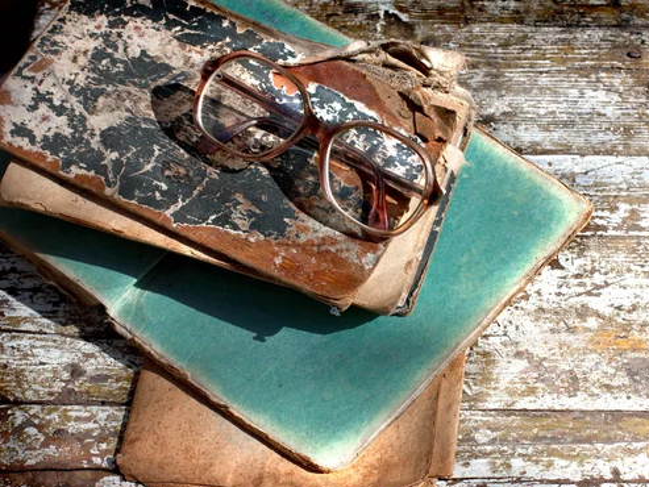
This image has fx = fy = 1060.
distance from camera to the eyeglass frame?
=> around 53.2 cm
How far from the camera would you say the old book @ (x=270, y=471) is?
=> around 58.7 cm
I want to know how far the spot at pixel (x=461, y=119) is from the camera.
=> around 55.7 cm
